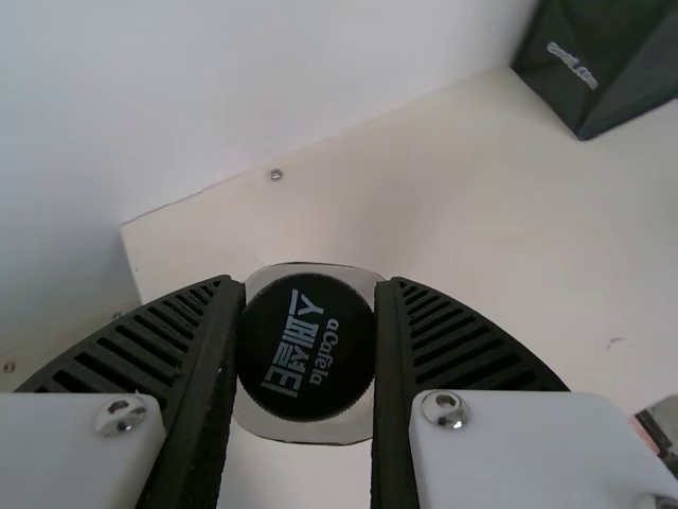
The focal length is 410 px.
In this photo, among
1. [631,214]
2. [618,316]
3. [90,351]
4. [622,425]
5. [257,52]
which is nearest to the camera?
[622,425]

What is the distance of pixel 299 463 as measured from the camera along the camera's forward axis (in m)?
0.33

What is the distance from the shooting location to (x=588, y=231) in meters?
0.41

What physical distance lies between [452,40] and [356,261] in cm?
24.7

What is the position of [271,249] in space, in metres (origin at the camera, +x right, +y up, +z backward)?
(-0.066, -0.002, -0.409)

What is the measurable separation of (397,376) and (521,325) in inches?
12.94

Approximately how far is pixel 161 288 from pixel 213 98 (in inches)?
7.28

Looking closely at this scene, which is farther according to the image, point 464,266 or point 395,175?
point 395,175

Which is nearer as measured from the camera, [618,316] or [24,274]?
[618,316]

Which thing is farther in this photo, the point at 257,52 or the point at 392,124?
the point at 392,124

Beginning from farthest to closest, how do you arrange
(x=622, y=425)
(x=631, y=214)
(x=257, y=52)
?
(x=631, y=214), (x=257, y=52), (x=622, y=425)

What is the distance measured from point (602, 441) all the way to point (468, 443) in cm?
2.0

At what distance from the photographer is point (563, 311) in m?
0.38

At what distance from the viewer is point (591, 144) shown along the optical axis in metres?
0.45

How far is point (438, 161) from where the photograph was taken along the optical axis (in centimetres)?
44.4

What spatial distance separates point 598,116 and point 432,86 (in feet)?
0.58

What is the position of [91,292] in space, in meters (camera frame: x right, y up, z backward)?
(-0.296, -0.053, -0.491)

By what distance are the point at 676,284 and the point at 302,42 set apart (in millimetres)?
403

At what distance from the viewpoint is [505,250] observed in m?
0.40

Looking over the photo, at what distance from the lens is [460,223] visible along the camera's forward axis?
414 mm

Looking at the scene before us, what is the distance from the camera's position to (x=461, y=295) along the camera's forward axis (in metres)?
0.38

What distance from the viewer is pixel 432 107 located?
0.47 meters

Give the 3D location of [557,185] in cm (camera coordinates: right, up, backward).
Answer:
(22.8, 6.6, -42.8)
